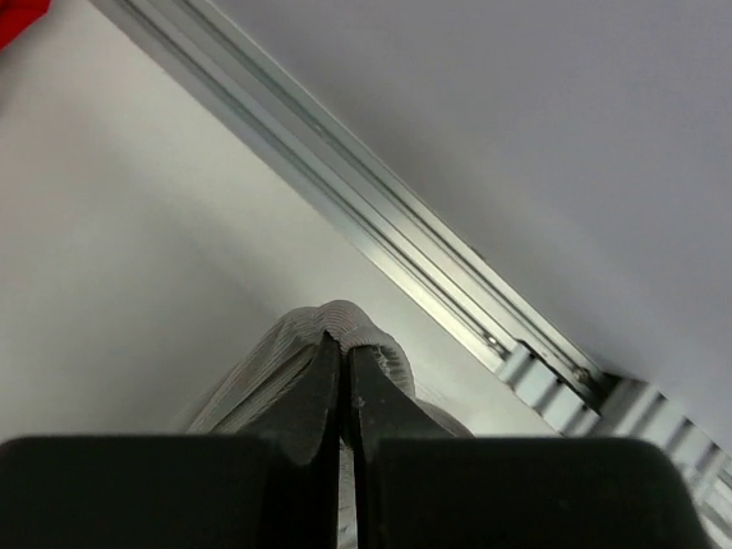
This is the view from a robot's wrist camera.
Quick one: depth of pixel [378, 383]? Report lengths in cm. Leave out the unit.
10.4
So how far away from us is pixel [627, 309] in this picture? Report lengths in cm. Leave out the unit.
32.2
Of pixel [408, 124] and pixel [597, 88], which is a longer way from the camera?
pixel [408, 124]
I wonder if pixel [694, 0] is further away from the camera than pixel [70, 281]. Write 1 for yes and 0 for no.
0
Give me the depth of pixel [270, 49]. Report lengths in cm. Leave out the unit.
38.3
Estimate the distance that separates pixel [408, 124] and pixel [270, 49]. Report lengths in cm. Leave out the unit.
13.9
